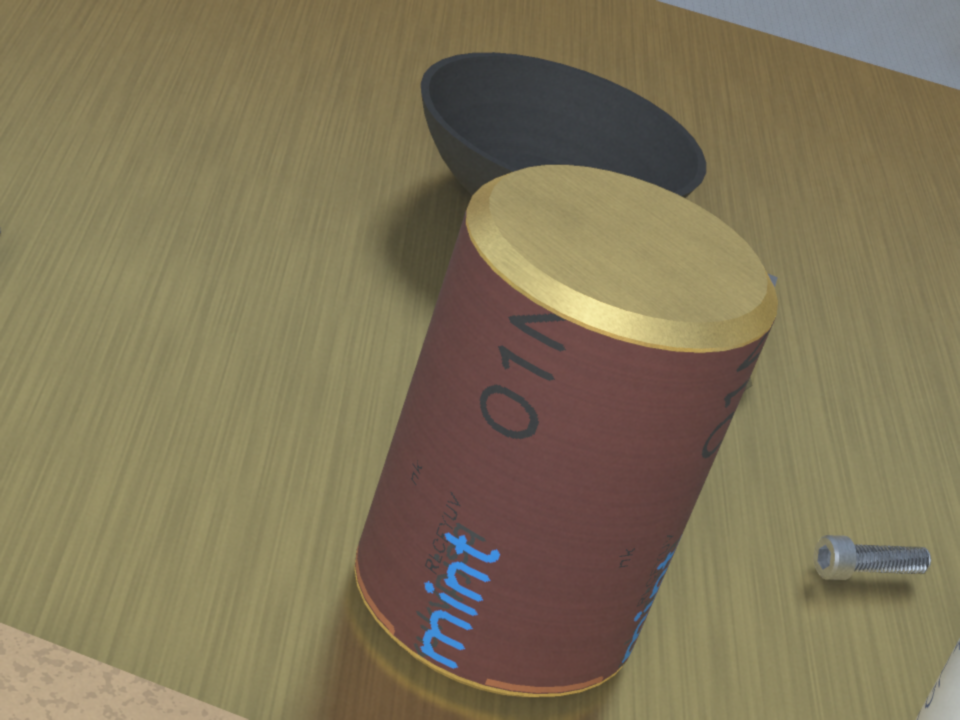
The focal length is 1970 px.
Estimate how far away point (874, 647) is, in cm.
53.4
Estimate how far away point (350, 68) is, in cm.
74.9
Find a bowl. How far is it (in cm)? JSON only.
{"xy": [550, 123], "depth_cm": 72.7}
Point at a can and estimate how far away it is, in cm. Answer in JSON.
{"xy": [559, 427], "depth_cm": 42.9}
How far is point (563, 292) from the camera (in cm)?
41.8
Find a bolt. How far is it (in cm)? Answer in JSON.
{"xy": [866, 558], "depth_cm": 55.3}
